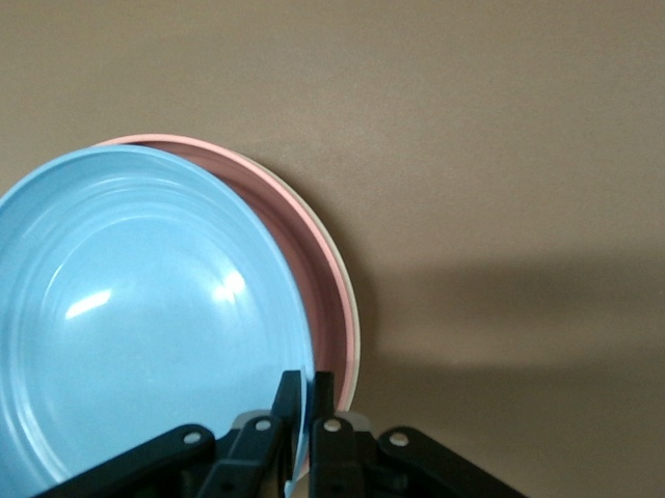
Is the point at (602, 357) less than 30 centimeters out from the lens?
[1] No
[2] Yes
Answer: 2
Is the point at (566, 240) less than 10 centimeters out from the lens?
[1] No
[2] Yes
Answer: 1
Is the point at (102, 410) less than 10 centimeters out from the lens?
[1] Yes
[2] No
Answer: 2
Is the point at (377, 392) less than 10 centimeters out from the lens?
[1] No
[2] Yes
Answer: 1
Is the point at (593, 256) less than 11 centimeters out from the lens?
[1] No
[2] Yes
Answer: 1
